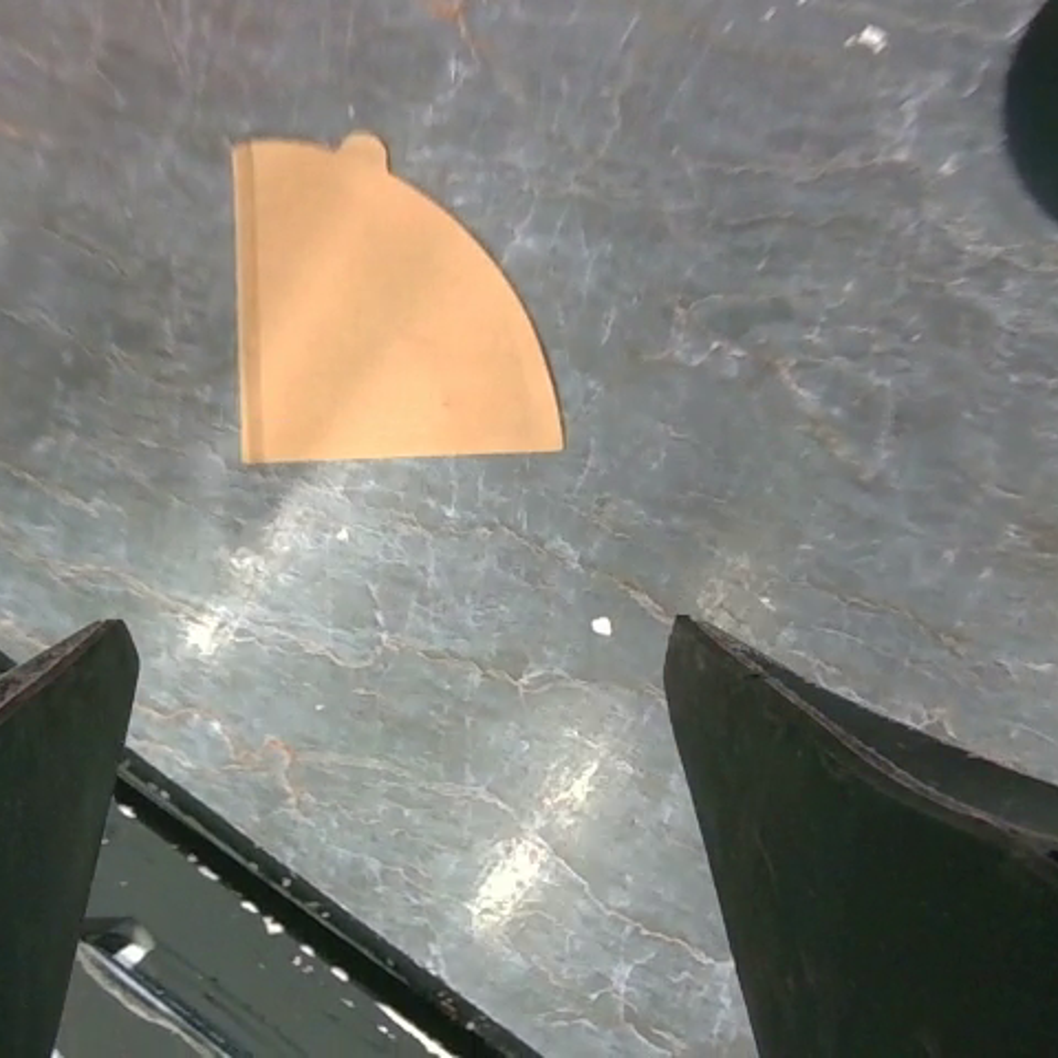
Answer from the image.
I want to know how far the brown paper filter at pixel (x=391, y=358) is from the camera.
337mm.

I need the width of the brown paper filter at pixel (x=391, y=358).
100mm.

